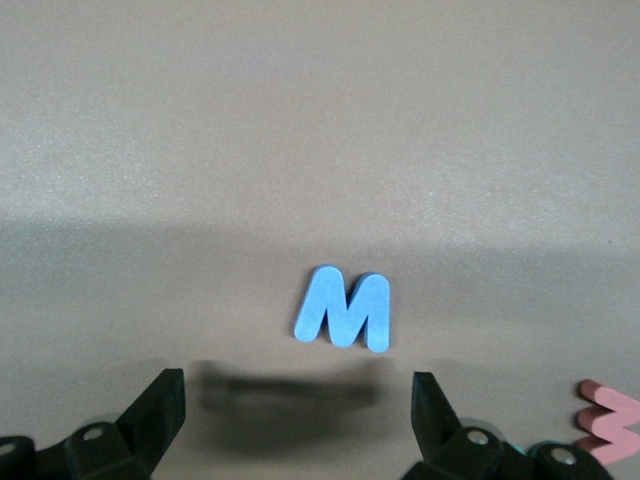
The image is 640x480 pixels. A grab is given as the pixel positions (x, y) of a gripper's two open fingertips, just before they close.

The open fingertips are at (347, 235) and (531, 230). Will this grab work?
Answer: No

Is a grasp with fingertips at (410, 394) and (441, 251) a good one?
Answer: No

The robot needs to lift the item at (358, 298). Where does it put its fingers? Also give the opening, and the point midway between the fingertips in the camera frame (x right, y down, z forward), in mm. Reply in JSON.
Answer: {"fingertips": [[272, 295], [414, 315]], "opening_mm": 59, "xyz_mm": [9, 25, 159]}

